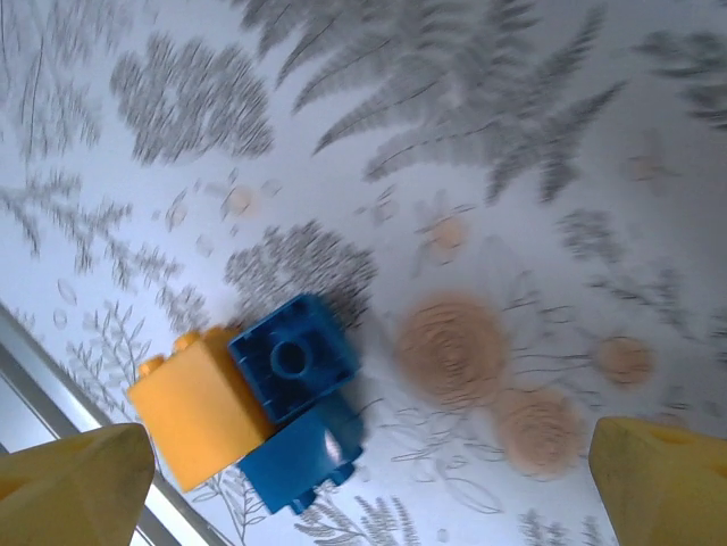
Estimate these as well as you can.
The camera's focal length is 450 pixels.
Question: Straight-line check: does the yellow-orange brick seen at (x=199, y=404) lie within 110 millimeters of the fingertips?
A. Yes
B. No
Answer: A

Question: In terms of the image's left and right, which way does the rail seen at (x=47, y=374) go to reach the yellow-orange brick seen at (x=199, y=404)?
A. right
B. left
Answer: A

